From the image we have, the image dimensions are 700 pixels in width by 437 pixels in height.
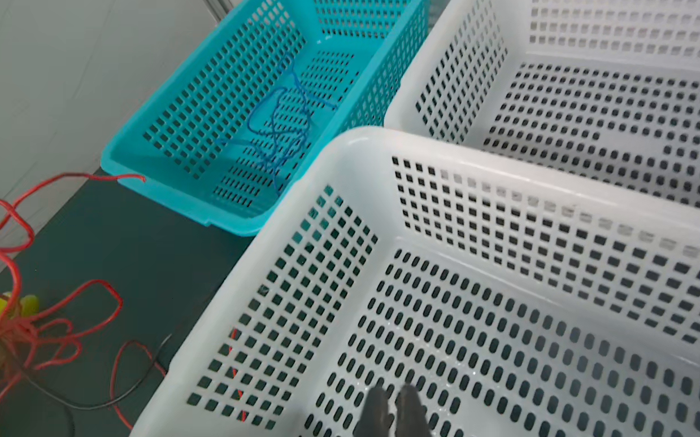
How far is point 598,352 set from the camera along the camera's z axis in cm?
25.2

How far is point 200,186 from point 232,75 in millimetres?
139

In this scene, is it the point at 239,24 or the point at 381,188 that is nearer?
the point at 381,188

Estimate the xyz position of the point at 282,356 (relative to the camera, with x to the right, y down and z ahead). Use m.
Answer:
(-0.048, 0.097, 0.305)

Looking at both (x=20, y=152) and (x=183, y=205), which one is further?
(x=20, y=152)

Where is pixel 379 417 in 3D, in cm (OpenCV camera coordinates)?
(0.7, 4.0, 8.6)

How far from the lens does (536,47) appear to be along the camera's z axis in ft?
1.310

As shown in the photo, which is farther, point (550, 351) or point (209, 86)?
point (209, 86)

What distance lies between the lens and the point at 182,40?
69.9 cm

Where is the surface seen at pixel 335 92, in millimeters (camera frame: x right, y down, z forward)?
(-16, -160, 506)

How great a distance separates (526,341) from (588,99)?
0.776 ft

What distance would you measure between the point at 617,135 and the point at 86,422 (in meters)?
0.555

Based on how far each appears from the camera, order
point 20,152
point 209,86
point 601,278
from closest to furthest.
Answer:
point 601,278, point 209,86, point 20,152

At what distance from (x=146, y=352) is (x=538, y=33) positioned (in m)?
0.516

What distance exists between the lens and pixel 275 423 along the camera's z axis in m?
0.313

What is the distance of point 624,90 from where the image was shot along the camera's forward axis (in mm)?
350

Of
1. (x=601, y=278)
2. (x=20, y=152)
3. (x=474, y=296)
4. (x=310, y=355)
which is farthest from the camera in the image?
(x=20, y=152)

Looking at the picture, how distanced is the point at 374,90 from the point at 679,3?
0.938 ft

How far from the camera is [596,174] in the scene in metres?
0.314

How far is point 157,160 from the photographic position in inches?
18.08

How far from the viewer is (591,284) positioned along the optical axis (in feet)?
0.805

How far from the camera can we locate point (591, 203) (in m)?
0.202

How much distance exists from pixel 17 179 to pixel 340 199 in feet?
1.741
